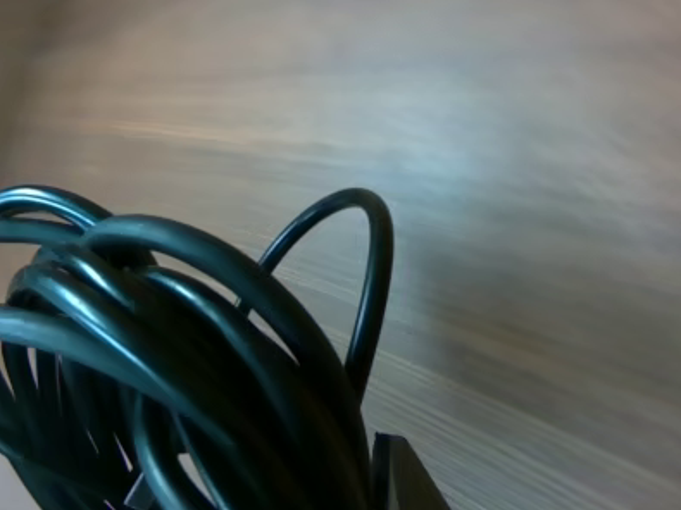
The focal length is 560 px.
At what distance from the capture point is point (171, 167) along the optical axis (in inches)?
16.13

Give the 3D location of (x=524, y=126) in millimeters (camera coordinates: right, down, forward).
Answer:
(73, -51, 218)

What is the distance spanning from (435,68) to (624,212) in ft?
0.38

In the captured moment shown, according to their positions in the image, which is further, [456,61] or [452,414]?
[456,61]

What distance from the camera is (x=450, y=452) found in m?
0.20

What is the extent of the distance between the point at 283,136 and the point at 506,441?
0.21m

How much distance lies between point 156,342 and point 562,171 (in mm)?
170

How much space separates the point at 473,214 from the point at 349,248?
6.6 cm

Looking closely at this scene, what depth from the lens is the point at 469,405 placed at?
8.04 inches

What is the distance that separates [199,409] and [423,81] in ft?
0.72

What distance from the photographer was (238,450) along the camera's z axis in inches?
2.93

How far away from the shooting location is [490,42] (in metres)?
0.24

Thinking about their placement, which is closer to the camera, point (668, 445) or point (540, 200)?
point (668, 445)

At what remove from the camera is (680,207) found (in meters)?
0.17

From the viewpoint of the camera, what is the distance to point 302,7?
346 mm

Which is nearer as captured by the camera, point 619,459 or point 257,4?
point 619,459

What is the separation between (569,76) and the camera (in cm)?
21.0

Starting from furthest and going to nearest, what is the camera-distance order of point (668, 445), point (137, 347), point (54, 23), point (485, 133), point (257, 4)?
point (54, 23) → point (257, 4) → point (485, 133) → point (668, 445) → point (137, 347)

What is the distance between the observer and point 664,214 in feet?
0.58

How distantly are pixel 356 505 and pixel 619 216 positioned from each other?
14.8 centimetres

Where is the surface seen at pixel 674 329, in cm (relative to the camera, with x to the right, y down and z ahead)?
(10.1, 2.3, 16.6)

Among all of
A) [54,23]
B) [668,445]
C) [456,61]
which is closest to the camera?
[668,445]

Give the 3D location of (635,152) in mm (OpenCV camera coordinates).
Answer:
(100, -35, 187)
